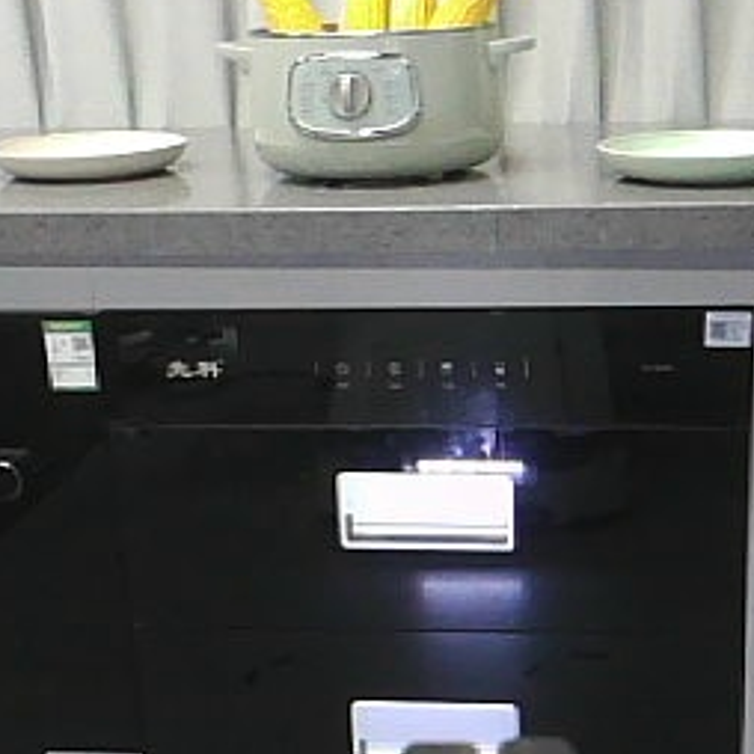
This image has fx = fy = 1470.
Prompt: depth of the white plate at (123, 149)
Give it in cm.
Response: 144.2cm

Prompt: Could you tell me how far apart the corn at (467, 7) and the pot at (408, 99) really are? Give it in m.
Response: 0.140m

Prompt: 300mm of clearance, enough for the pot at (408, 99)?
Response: yes

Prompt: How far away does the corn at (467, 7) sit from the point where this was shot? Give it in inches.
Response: 54.3in

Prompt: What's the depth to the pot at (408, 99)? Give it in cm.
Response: 130.5cm

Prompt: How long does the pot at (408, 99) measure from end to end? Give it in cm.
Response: 23.3cm

